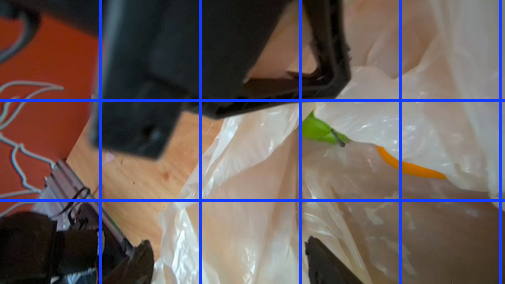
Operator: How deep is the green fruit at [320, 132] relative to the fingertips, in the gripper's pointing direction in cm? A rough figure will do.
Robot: 12 cm
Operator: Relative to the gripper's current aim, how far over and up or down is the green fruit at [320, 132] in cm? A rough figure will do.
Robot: Right by 9 cm and up by 1 cm
